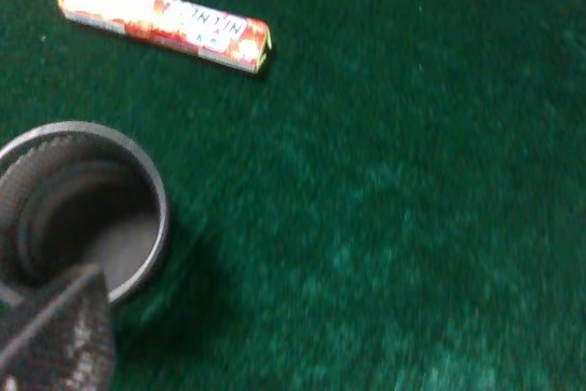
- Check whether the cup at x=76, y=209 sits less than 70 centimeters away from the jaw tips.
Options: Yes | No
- Yes
